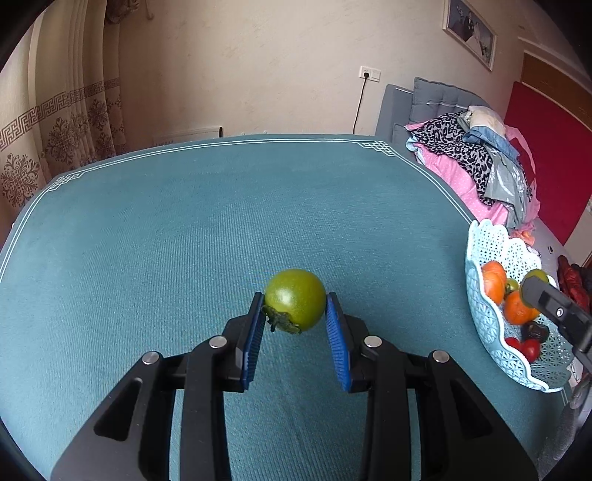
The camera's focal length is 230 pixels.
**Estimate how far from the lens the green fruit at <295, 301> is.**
about 10.6 centimetres

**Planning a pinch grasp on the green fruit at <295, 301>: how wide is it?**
about 3.1 centimetres

